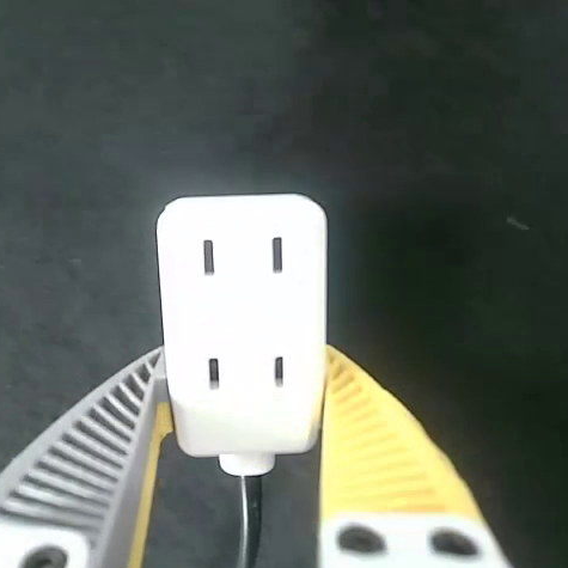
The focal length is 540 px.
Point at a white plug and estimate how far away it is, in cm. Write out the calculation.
Pixel: (243, 257)
Edges: (164, 334), (324, 334)
Apparent span = 324 - 164 = 160 px
Real span: about 3.2 cm
Distance from the camera = focal length * real span / apparent span = 540 * 3.2 / 160 = 10.8 cm
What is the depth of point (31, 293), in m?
0.169
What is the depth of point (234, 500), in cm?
15.4
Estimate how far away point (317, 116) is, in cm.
15.1
